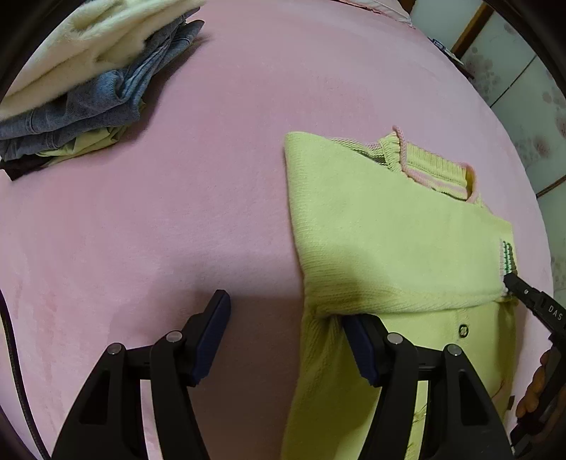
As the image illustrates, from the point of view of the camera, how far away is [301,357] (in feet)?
0.36

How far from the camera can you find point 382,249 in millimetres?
130

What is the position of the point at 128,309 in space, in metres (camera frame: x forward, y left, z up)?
(0.105, 0.094, -0.042)

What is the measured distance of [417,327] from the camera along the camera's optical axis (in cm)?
12.3

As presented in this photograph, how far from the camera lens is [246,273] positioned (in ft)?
0.41

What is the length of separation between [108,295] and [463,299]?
265 millimetres

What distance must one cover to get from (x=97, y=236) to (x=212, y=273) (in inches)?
3.78

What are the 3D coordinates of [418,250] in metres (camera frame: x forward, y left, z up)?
(0.139, -0.100, -0.007)

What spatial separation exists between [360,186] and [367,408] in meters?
0.15

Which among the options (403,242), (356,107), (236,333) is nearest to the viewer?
(236,333)

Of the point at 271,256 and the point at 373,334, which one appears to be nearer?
the point at 373,334

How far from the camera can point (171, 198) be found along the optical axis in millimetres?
133

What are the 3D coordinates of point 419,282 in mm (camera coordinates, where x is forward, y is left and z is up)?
(125, -93, -28)

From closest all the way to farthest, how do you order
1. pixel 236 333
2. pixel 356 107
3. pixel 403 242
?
pixel 236 333
pixel 403 242
pixel 356 107

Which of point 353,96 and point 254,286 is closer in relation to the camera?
point 254,286

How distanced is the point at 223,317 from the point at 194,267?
0.124 ft

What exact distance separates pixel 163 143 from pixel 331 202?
0.14 meters

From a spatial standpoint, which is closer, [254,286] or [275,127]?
[254,286]

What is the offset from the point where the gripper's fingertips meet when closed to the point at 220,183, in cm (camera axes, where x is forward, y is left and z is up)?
(1.0, 4.2, 7.3)

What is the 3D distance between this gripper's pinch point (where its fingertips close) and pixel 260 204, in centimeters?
6.0

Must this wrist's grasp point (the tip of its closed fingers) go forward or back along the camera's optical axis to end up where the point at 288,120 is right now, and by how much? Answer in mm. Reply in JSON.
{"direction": "forward", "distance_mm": 40}

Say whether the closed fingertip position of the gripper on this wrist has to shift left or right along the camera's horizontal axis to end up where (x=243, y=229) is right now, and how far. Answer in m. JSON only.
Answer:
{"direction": "left", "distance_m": 0.023}

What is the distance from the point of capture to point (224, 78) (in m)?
0.18

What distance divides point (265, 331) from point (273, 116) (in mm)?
169

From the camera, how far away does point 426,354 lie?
0.216ft

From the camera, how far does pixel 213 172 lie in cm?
14.3

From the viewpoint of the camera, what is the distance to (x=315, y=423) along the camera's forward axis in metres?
0.09
